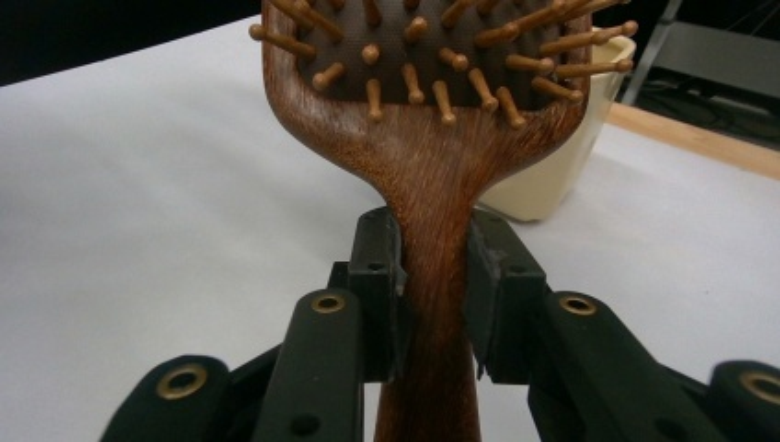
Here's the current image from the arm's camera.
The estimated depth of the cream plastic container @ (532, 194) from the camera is 10.0 in.
